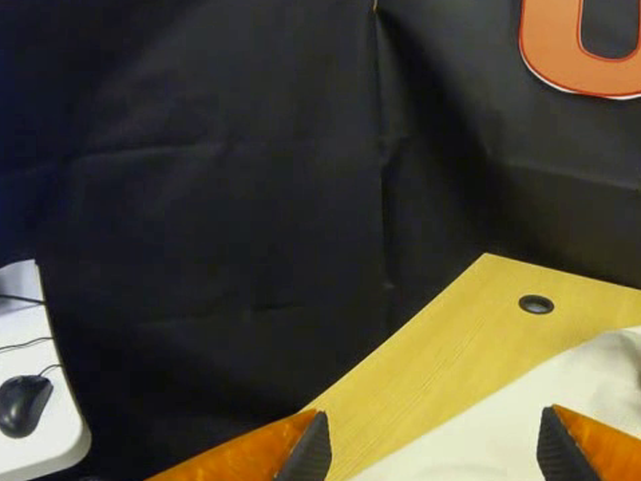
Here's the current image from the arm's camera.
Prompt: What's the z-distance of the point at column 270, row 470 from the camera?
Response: I'd estimate 4.1 in.

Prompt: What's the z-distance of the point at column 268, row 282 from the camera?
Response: I'd estimate 30.6 in.

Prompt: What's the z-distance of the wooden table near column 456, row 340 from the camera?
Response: I'd estimate 17.8 in.

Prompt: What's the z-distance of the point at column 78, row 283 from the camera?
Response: I'd estimate 25.9 in.

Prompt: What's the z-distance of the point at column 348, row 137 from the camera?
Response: I'd estimate 28.5 in.

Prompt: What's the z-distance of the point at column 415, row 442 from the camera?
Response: I'd estimate 12.2 in.

